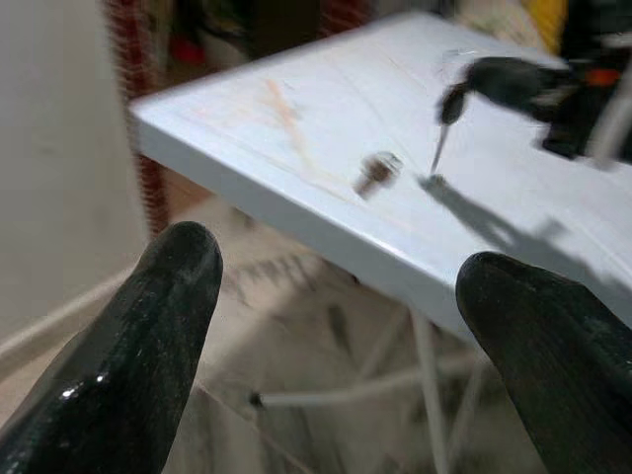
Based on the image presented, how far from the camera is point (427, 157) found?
1.297ft

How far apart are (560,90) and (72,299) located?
40.15 inches

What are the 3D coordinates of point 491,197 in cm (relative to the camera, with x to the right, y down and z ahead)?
(15.7, -3.4, 36.1)

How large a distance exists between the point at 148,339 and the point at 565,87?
10.23 inches

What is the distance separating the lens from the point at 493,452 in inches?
33.96

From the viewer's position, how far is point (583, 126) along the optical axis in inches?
8.73

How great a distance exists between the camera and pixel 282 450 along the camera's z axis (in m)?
0.851

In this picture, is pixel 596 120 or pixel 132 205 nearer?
pixel 596 120

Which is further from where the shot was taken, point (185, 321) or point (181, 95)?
point (181, 95)

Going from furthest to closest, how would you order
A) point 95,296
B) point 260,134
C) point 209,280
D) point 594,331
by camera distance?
point 95,296 → point 260,134 → point 209,280 → point 594,331

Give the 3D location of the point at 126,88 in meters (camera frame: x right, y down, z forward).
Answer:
(-0.381, -0.293, 0.803)

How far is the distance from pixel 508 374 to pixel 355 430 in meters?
0.906

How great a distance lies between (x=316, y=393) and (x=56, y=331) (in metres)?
0.607

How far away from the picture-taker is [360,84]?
52.2cm

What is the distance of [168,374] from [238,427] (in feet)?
2.973

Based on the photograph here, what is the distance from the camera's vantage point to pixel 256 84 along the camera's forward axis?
0.471 meters

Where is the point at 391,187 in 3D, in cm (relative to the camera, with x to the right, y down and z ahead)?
(6.4, -4.1, 34.9)

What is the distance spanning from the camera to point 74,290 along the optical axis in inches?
36.27

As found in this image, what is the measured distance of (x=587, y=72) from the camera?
0.218 meters

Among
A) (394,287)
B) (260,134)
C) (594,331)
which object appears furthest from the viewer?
(260,134)

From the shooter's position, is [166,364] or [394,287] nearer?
[166,364]

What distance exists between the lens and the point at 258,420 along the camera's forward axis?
0.884 m

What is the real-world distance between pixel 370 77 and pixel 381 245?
33.7cm
